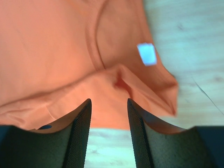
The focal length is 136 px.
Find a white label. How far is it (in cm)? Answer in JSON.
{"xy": [146, 54], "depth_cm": 17.7}
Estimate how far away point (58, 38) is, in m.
0.201
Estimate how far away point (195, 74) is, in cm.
17.5
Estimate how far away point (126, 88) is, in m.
0.207
